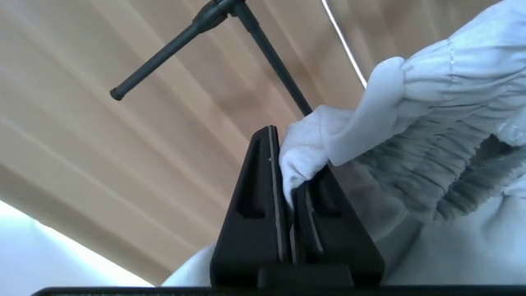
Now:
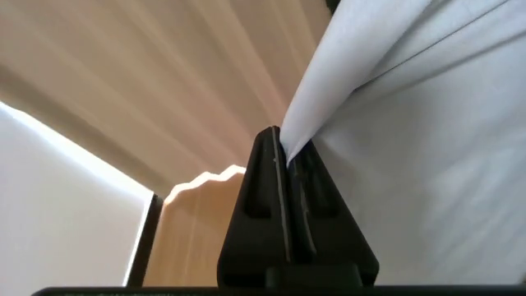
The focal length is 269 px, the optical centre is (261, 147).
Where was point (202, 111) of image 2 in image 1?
[209, 222]
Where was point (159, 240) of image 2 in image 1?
out of view
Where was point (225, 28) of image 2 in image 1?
[225, 154]
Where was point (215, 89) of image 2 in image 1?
[220, 202]
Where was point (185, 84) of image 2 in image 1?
[192, 200]
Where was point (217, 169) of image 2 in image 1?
hidden
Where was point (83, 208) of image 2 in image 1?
out of view
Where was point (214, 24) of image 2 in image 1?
[214, 151]
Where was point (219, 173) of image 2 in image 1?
hidden
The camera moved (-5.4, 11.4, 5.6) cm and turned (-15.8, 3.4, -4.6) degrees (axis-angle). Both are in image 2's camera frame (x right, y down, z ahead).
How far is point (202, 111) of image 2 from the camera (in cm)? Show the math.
Same point in image 1: (209, 222)
Lens distortion: small
Corrected for the turn = (209, 222) rotated by (15.8, -3.4, 4.6) degrees = (191, 142)
Shift in y = 142 − 111 = 31 px
Pixels from centre = 142 − 147 = -5 px
Depth = (focal length × move down − pixels from centre × move ahead) ÷ shift = (269 × 11.4 − (-5) × 5.6) ÷ 31 = (3066.6 − (-28)) ÷ 31 = 3094.6 ÷ 31 = 99.8 cm
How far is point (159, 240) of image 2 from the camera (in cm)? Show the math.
Same point in image 1: out of view, so can't triangulate
Depth by eye ≈ 152.9 cm
